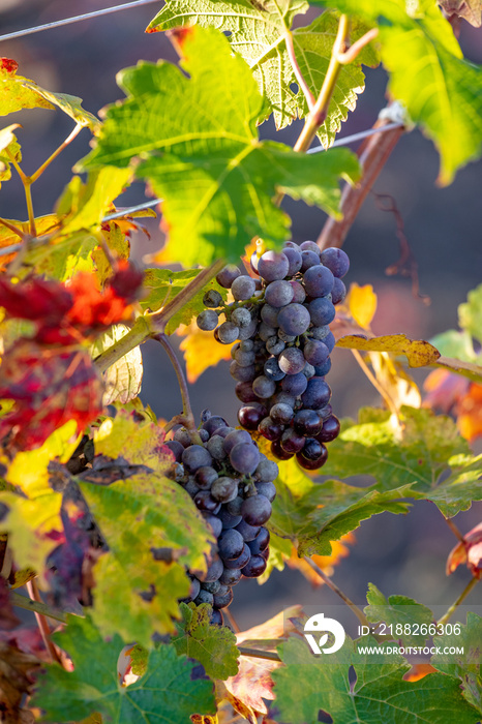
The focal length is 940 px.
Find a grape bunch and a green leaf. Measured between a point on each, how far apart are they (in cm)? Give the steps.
Grape bunch: at (283, 344), depth ≈ 46.4 cm
Green leaf: at (211, 152), depth ≈ 39.9 cm
Gap in the image plane ≈ 8.8 cm
Depth gap = 46.4 − 39.9 = 6.5 cm
Straight-line distance = √(gap in the image plane² + depth gap²) = √(8.8² + 6.5²) = 10.9 cm
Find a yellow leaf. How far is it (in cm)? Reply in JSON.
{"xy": [202, 351], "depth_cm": 65.6}
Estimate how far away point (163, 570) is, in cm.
38.4
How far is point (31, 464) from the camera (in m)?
0.40
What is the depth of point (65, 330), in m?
0.37
